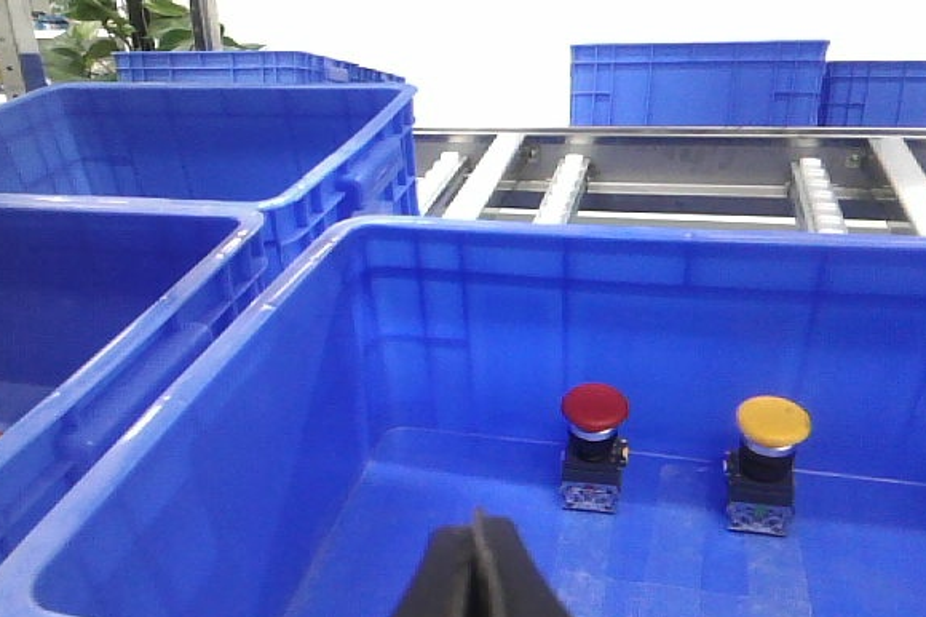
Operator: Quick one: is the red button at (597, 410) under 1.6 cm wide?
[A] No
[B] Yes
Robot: A
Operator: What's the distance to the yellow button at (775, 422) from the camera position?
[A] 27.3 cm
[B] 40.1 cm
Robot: B
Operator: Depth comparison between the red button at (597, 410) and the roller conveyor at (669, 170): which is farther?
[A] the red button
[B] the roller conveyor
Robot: B
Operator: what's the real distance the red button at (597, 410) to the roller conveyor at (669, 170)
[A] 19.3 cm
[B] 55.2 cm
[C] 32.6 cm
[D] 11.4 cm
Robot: B
